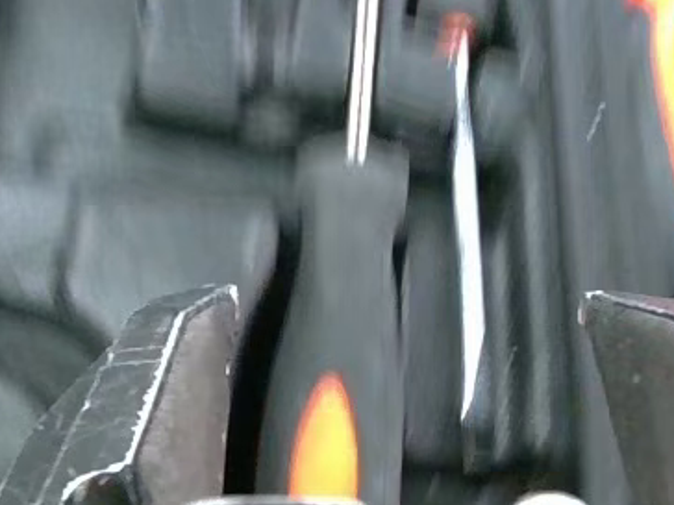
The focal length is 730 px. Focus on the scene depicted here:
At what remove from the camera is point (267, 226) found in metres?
0.14

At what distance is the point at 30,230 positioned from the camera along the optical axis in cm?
12.9

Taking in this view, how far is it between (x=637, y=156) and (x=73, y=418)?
13.8 cm

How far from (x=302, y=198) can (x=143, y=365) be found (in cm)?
7.5

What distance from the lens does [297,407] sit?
0.12m

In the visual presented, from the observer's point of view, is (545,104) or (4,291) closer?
(4,291)

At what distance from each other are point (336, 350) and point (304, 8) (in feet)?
0.26

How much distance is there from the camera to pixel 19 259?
0.13 metres

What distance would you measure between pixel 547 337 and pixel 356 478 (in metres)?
0.05

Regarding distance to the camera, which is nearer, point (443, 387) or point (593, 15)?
point (443, 387)

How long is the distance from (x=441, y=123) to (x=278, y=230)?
4.6cm

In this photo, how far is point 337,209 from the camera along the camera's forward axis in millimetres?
141

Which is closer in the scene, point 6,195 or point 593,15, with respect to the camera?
point 6,195

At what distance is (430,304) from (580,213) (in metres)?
0.04

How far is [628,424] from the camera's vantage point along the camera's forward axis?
0.09 m

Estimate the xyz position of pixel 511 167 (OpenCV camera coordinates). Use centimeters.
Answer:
(3.8, -1.9, 15.9)

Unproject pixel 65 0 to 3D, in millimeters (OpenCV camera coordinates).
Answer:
(-59, -55, 164)

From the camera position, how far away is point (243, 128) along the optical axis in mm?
150

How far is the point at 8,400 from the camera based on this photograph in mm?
116

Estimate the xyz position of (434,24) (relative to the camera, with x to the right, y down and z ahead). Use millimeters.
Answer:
(23, -53, 171)

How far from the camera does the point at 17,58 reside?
0.15 m
